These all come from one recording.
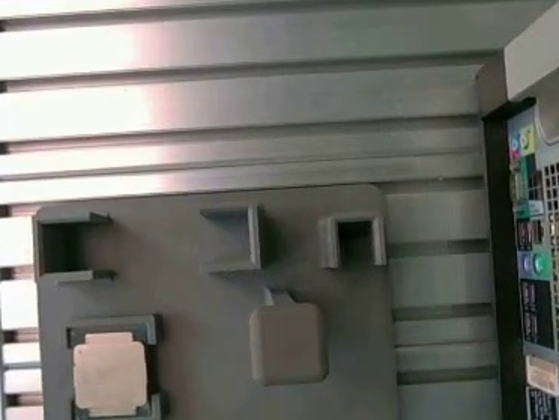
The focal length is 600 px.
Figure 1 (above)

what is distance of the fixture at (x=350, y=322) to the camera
366 millimeters.
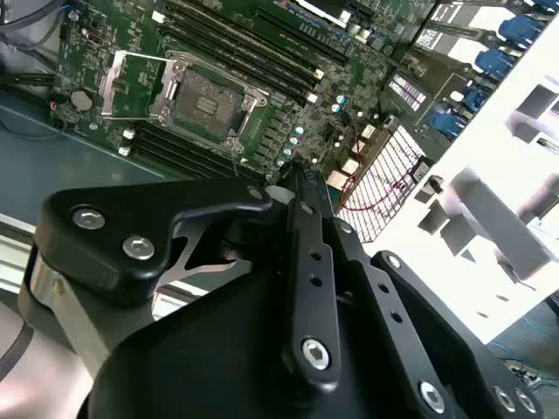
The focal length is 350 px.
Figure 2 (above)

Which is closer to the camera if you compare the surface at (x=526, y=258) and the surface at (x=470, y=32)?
The surface at (x=470, y=32).
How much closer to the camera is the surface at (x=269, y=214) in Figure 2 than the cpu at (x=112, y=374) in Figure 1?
226 millimeters.
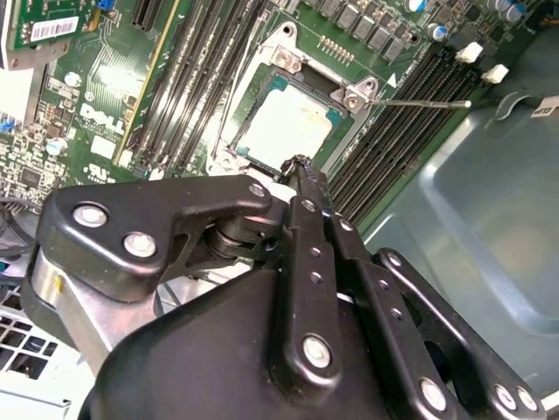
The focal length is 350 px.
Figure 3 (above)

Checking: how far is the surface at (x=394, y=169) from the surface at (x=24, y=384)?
280 millimeters.
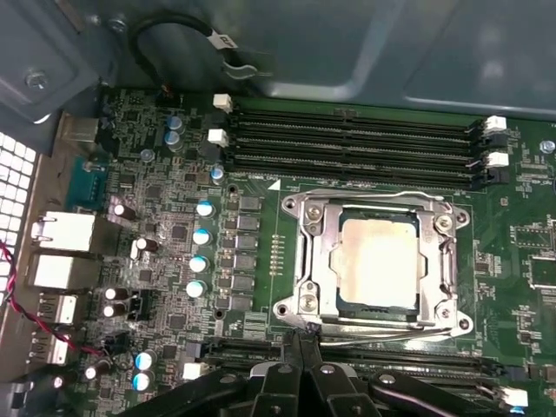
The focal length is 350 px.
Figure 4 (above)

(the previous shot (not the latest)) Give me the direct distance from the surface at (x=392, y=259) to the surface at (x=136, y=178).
179 millimeters.
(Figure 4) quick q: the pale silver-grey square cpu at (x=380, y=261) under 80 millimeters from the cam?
Nope.
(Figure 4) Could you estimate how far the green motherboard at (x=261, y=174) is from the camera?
194 millimeters.
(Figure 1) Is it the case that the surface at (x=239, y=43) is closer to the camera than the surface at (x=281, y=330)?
Nope.
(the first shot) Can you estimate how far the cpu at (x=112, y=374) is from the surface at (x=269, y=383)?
156 millimeters.
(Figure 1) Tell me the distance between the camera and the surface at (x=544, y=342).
328 millimeters.
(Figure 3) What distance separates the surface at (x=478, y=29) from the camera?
187 millimeters.
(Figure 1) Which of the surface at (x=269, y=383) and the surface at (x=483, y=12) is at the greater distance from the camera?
The surface at (x=483, y=12).
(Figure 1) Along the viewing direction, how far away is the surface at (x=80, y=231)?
367 millimeters.
